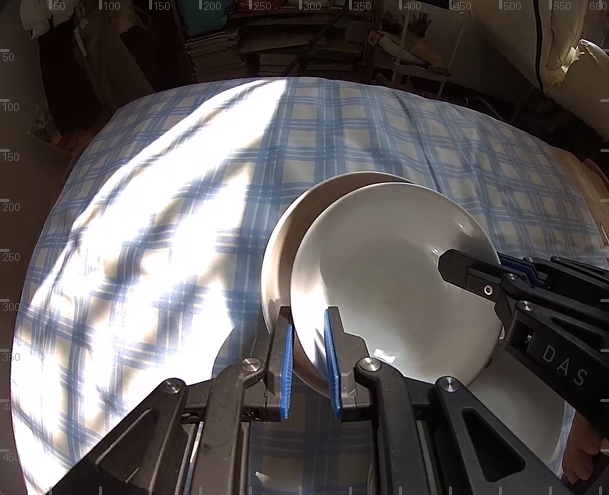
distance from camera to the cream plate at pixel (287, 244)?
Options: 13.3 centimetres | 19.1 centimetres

13.3 centimetres

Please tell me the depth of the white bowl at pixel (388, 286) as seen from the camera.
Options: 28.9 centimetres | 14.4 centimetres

14.4 centimetres

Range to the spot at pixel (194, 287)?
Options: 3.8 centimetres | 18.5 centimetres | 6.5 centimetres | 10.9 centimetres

18.5 centimetres

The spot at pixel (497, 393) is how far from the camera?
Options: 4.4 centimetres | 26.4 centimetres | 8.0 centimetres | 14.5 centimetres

14.5 centimetres

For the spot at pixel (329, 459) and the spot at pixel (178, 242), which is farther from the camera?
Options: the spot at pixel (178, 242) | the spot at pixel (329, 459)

the spot at pixel (178, 242)

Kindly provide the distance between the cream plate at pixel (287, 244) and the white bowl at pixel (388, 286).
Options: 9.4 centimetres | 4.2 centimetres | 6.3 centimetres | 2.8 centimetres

6.3 centimetres

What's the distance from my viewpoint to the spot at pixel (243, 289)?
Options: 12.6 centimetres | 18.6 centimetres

18.6 centimetres

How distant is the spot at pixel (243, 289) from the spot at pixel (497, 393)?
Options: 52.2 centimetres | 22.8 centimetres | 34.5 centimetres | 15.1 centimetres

22.8 centimetres

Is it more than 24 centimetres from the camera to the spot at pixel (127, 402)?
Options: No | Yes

No

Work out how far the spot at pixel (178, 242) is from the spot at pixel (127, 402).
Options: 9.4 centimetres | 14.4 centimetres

14.4 centimetres

